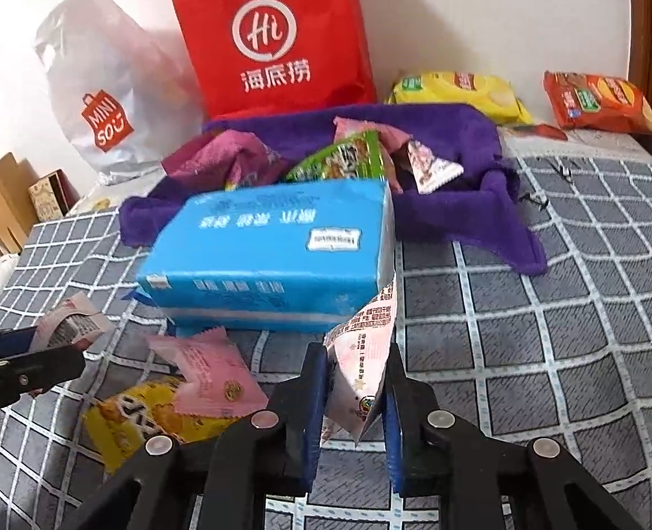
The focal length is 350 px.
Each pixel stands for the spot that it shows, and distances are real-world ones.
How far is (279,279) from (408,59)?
0.441 metres

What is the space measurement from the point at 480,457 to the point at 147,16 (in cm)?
68.9

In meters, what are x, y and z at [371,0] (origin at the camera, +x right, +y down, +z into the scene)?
(0.057, -0.384, 0.392)

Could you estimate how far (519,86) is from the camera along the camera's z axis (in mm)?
428

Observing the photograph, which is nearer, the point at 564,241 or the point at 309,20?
the point at 564,241

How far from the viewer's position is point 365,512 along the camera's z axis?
12.2cm

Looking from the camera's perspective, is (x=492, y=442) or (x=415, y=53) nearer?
(x=492, y=442)

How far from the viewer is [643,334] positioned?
14.1 centimetres

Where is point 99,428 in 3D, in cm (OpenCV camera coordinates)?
(-10.1, 7.1, 11.6)

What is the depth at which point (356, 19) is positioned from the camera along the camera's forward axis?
32.9 cm

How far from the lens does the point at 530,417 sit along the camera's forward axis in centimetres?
13.8

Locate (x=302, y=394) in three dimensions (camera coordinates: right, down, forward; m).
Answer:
(-0.007, 0.035, 0.089)

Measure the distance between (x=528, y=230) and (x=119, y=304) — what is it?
0.338 m

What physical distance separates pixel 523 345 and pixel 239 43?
439 mm

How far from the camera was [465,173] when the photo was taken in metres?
0.251

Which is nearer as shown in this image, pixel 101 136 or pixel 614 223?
pixel 614 223

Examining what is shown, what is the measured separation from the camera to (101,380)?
208 millimetres

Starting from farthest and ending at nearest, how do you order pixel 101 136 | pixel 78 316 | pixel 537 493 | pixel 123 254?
pixel 101 136, pixel 123 254, pixel 78 316, pixel 537 493

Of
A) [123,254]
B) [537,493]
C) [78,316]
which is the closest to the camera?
[537,493]

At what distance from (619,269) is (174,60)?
23.92 inches

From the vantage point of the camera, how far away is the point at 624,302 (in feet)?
0.527

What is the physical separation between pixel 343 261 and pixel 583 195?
0.787ft

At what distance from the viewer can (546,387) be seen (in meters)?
0.146
